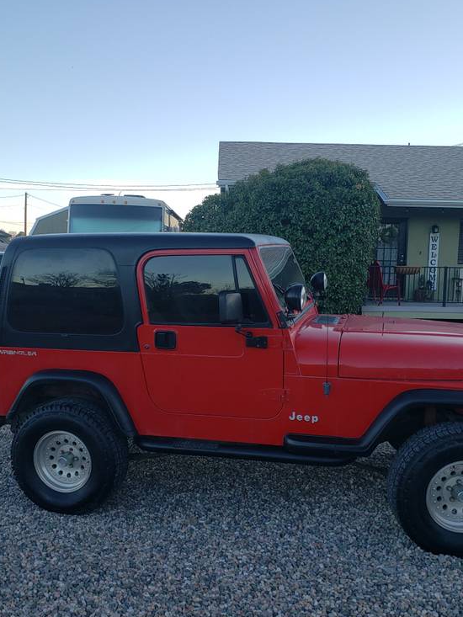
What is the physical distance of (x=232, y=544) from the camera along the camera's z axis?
3.53 meters

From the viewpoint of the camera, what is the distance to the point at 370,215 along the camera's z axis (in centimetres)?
1191

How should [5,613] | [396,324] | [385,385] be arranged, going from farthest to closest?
[396,324]
[385,385]
[5,613]

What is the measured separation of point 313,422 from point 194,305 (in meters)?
1.09

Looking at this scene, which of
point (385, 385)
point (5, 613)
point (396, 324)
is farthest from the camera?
point (396, 324)

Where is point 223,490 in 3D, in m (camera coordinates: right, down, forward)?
(-0.06, 1.41, 4.36)

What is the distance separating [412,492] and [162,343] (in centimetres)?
182

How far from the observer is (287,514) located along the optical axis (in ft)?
12.9

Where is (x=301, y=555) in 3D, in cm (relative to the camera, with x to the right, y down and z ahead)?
(43, 150, 340)

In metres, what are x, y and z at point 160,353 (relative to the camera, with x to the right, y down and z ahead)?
(-0.47, 0.30, 3.79)

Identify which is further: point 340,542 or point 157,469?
point 157,469

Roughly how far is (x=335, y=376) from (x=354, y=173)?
9361 millimetres

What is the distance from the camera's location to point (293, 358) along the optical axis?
11.7 ft

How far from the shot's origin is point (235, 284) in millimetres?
3721

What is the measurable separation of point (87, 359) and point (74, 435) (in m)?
0.53

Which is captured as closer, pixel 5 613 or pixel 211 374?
pixel 5 613

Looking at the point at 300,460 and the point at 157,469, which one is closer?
the point at 300,460

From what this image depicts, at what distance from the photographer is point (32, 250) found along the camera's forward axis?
4041 millimetres

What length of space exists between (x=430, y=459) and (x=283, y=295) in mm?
1450

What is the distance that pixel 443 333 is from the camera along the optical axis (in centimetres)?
378

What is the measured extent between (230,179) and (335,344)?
12620 millimetres

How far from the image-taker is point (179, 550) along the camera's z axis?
345 centimetres

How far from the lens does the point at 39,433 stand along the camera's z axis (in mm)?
3885
